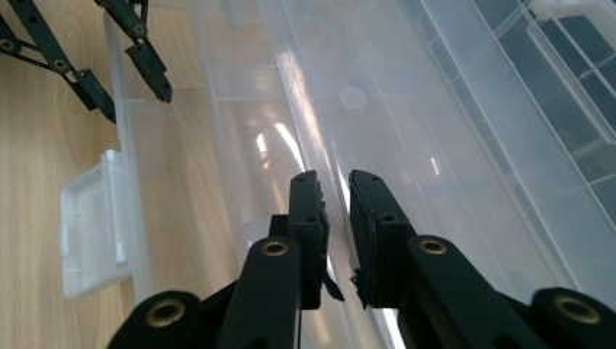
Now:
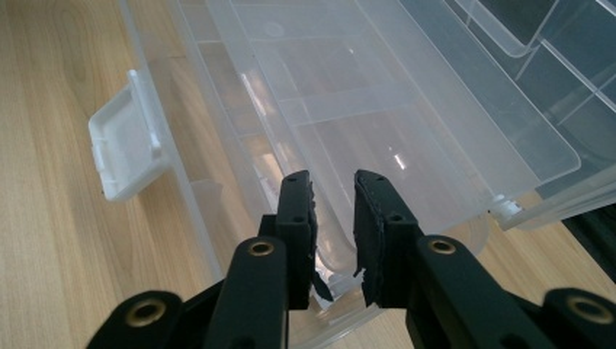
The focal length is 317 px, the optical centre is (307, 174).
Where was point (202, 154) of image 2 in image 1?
[194, 212]
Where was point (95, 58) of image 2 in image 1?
hidden
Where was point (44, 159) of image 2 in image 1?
[18, 209]
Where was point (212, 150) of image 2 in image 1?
[206, 207]
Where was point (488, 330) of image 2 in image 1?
on the gripper
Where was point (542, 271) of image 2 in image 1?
out of view
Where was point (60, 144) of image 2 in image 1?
[39, 191]
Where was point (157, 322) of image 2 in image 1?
on the gripper
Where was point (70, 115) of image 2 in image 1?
[56, 156]
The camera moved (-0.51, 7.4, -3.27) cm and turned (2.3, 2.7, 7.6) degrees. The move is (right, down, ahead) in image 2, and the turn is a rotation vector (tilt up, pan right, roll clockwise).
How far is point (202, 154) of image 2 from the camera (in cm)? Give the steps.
In image 1: (194, 212)
Lens distortion: small
With the camera's turn undone = (194, 212) rotated by (-2.3, -2.7, -7.6) degrees = (183, 242)
Shift in y = 242 - 154 = 88 px
Pixels from centre = 242 - 174 = 68 px
Depth = (focal length × move down - pixels from centre × move ahead) / shift = (317 × 7.4 - 68 × (-3.27)) / 88 = (2345.8 - (-222.36)) / 88 = 2568.16 / 88 = 29.2 cm
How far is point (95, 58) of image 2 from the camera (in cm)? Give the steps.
In image 1: hidden, so can't triangulate
Estimated depth ≈ 31.2 cm
